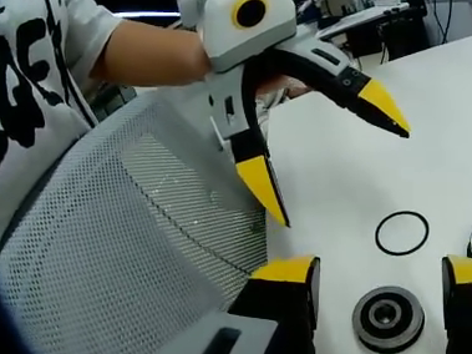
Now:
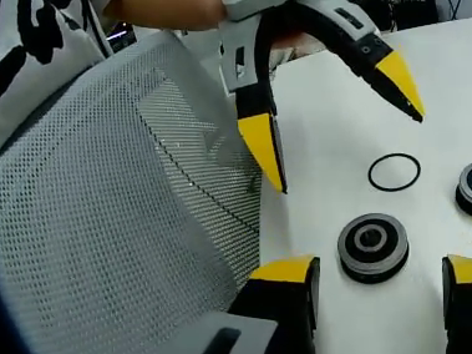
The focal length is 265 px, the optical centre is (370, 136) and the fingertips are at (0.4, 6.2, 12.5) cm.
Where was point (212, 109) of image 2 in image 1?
[206, 167]
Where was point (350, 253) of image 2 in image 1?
[365, 328]
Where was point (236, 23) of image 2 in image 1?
[221, 74]
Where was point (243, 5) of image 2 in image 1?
[227, 57]
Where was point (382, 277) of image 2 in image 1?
[398, 349]
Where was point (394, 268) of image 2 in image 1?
[410, 341]
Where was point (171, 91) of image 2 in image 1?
[163, 154]
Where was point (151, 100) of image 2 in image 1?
[144, 166]
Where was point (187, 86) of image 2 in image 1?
[179, 147]
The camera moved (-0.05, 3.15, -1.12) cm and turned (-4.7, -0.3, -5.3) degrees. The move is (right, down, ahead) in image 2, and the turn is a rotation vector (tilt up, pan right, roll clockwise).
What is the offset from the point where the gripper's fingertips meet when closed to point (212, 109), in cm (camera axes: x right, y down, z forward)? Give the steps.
In image 1: (206, 167)
Lens distortion: too large to triangulate
Depth by eye ≈ 25.8 cm
Right of the camera ≈ -17.7 cm
Down from the camera ≈ -3.0 cm
From the fingertips = (right, down, depth) − fingertips = (-17.7, -3.0, 25.8) − (0.4, 6.2, 12.5) = (-18.1, -9.2, 13.3) cm
Between the fingers? no
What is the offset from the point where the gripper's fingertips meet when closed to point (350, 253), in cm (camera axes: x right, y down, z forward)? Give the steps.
In image 1: (365, 328)
Lens distortion: too large to triangulate
Depth by eye ≈ 14.1 cm
Right of the camera ≈ -1.1 cm
Down from the camera ≈ 6.7 cm
From the fingertips = (right, down, depth) − fingertips = (-1.1, 6.7, 14.1) − (0.4, 6.2, 12.5) = (-1.5, 0.5, 1.6) cm
Between the fingers? no
